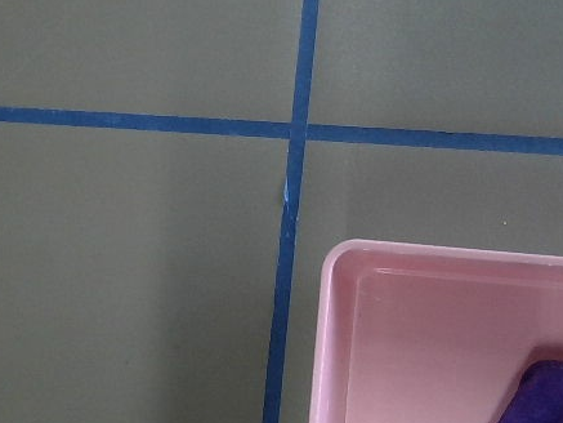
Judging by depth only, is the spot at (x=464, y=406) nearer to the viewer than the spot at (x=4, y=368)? Yes.
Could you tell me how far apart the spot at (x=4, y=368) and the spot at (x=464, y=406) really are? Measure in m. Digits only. 0.287
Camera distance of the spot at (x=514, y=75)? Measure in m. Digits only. 0.354
